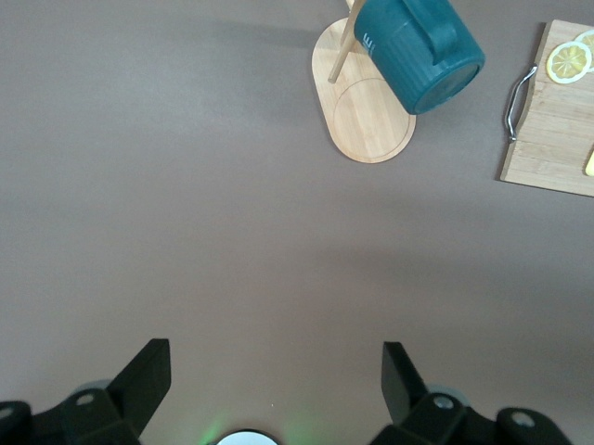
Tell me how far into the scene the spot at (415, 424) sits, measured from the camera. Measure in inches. approx. 3.8 inches
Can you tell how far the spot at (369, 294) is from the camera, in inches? approx. 25.2 inches
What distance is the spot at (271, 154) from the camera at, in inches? approx. 23.0 inches
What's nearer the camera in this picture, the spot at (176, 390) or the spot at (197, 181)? the spot at (197, 181)
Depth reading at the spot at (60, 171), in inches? approx. 23.4 inches
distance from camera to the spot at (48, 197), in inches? approx. 23.8 inches
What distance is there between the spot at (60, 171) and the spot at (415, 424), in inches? approx. 26.5 inches
